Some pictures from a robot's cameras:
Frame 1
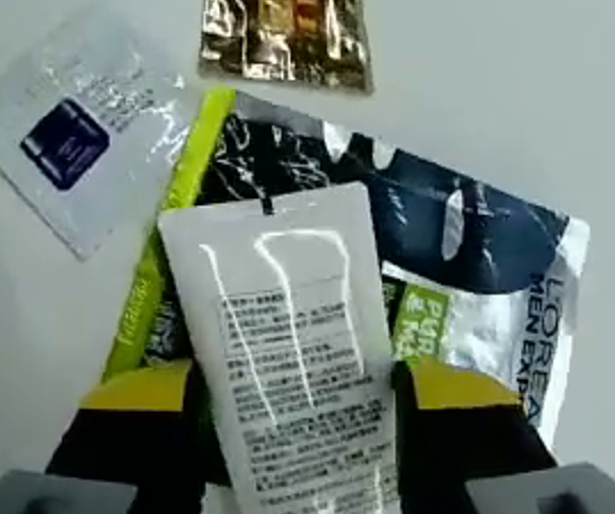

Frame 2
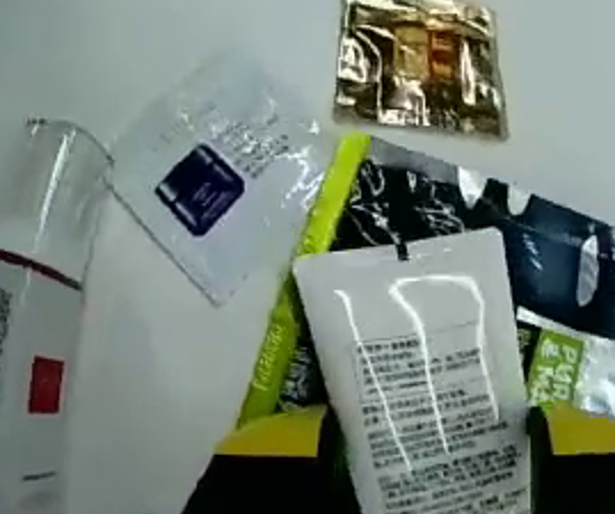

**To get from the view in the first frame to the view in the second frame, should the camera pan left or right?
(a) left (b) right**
a

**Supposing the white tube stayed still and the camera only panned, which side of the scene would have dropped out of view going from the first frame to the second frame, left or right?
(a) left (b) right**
b

